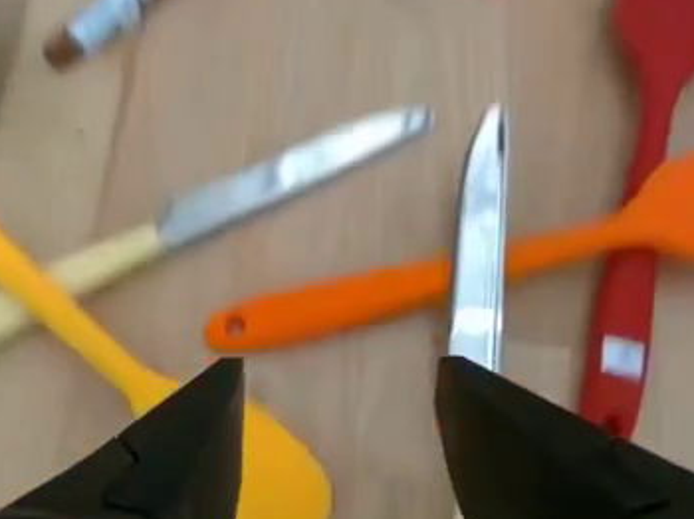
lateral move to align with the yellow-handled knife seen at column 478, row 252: 2.1 inches right
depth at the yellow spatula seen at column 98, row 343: 8.0 inches
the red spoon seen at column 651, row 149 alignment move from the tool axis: 4.6 inches right, then 0.7 inches up
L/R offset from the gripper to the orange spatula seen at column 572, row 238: 3.3 inches right
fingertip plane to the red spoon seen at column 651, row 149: 4.9 inches
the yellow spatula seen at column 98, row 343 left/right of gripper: left
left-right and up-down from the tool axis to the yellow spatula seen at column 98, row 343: 2.7 inches left, then 1.4 inches down
